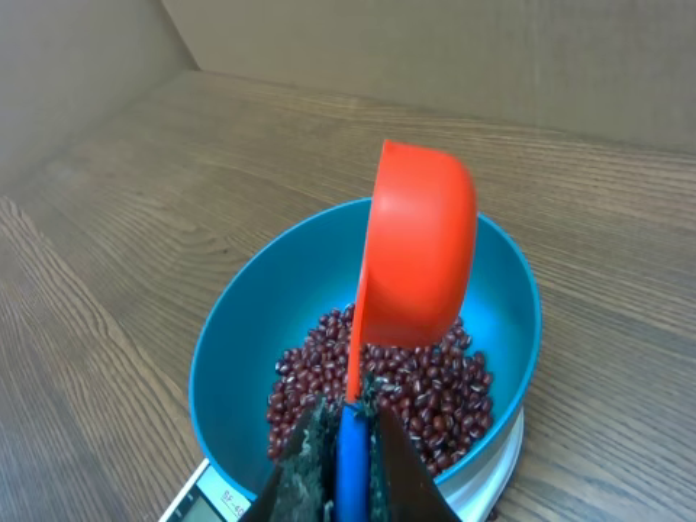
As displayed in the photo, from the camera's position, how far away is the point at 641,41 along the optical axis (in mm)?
316

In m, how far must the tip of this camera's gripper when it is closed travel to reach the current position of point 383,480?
0.031

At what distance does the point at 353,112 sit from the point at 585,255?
34.4cm

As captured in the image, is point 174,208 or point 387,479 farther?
point 174,208

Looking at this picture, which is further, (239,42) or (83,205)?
(239,42)

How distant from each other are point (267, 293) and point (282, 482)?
0.719ft

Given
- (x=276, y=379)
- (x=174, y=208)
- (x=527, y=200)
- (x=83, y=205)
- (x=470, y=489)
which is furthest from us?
(x=83, y=205)

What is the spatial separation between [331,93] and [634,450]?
0.532 meters

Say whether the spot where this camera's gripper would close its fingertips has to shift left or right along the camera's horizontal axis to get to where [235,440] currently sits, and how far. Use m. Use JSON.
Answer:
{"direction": "left", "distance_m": 0.056}

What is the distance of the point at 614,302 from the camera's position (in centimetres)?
29.1

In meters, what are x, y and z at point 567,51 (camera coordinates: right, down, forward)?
(0.171, -0.163, 0.358)

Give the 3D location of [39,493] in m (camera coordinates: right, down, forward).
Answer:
(-0.223, 0.169, 0.348)

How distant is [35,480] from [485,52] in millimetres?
500

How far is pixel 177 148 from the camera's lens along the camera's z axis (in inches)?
26.51

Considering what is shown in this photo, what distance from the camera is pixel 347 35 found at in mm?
523

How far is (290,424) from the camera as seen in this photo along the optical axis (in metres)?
0.245

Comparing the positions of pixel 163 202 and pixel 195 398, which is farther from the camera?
pixel 163 202

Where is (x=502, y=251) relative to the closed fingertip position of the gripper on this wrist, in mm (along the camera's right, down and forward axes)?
(70, -39, 127)

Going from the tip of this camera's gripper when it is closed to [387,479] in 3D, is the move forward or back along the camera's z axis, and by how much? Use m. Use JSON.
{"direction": "back", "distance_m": 0.031}

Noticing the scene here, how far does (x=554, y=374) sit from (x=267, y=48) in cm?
57.5

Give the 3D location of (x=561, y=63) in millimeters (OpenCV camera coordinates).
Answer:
(172, -159, 369)

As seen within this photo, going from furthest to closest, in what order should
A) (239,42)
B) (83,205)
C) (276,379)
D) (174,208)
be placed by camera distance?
(239,42) > (83,205) > (174,208) > (276,379)

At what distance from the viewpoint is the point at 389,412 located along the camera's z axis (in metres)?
0.089

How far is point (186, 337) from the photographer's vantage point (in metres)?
0.405

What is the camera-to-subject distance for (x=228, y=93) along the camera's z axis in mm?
752

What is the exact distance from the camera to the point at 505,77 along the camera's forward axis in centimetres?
41.7

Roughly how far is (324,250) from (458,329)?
92 mm
